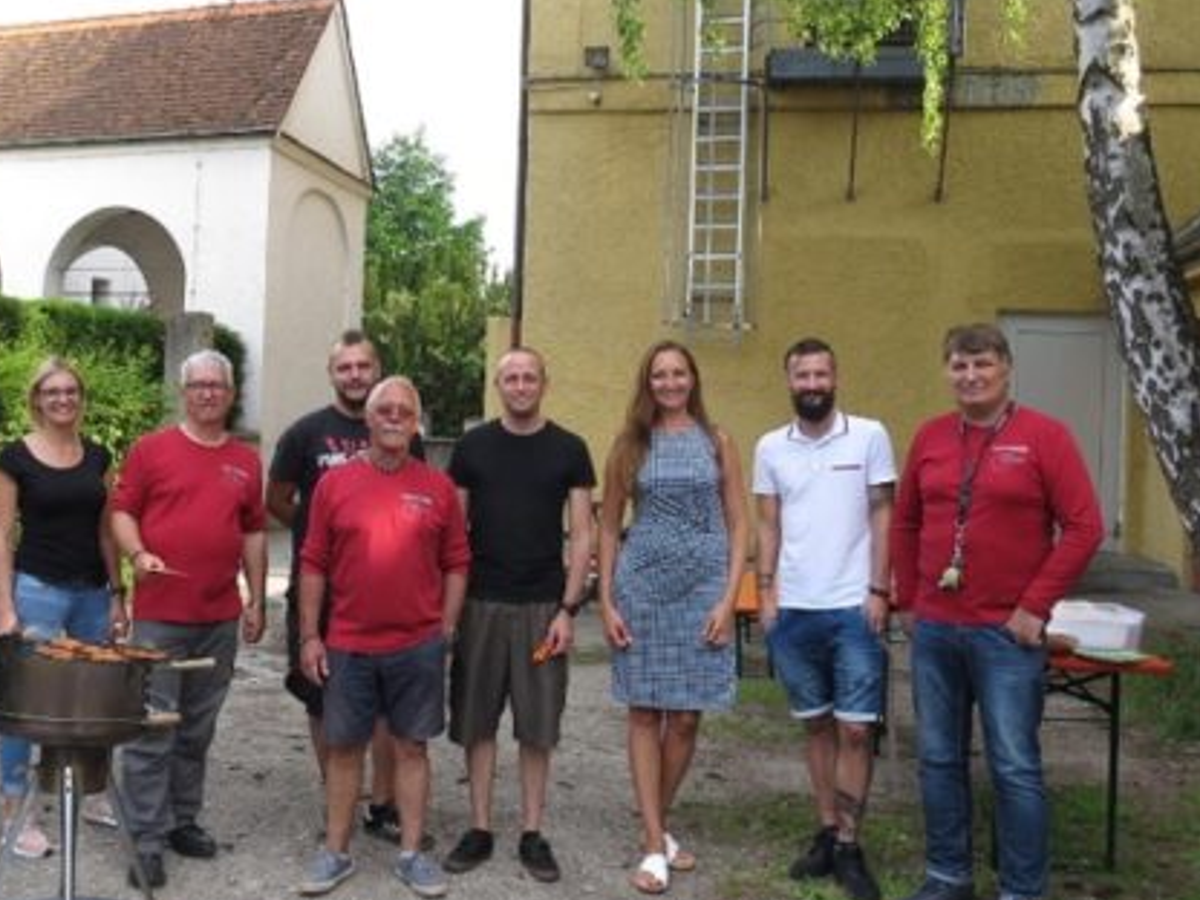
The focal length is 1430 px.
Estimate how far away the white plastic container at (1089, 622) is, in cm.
533.2
